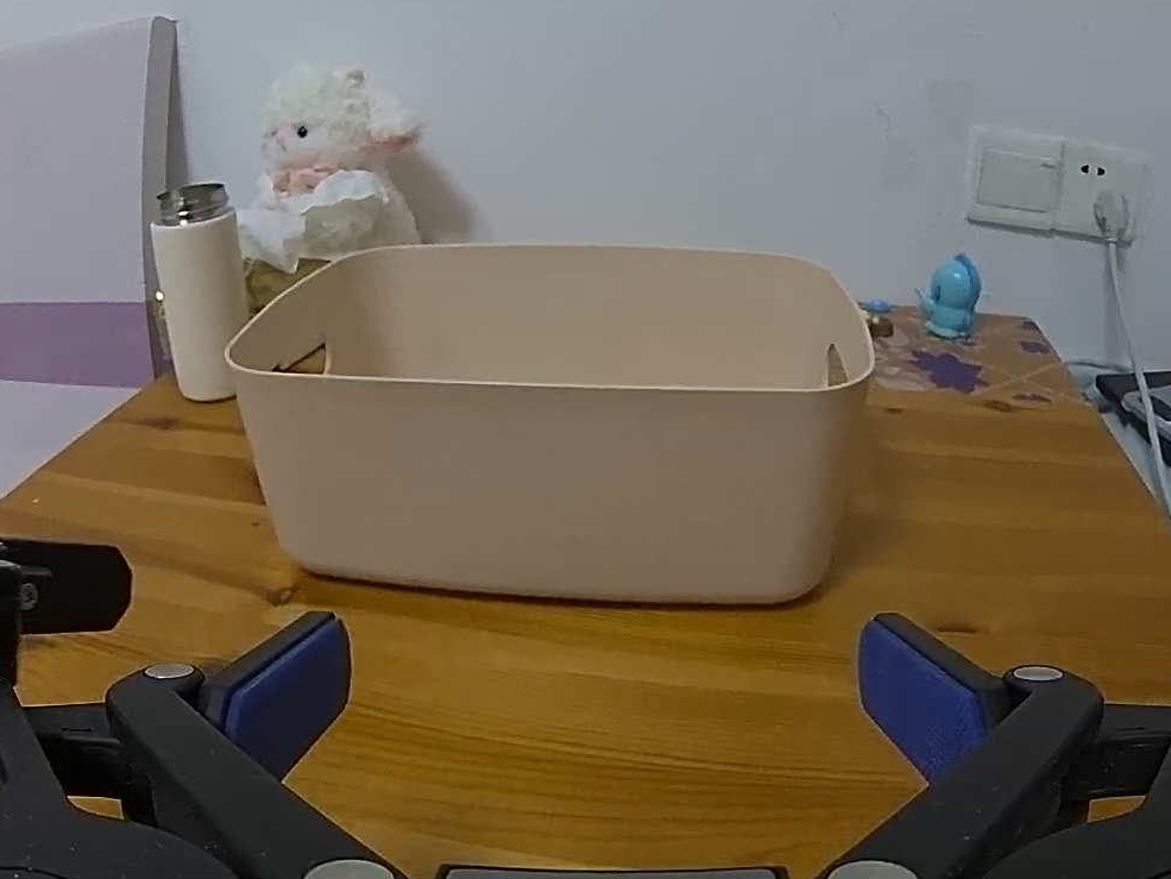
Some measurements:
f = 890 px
In the frame, the box at pixel x=479, y=418 relative to the blue figurine is on the left.
In distance from the camera, the blue figurine compared with the box at pixel x=479, y=418 is farther.
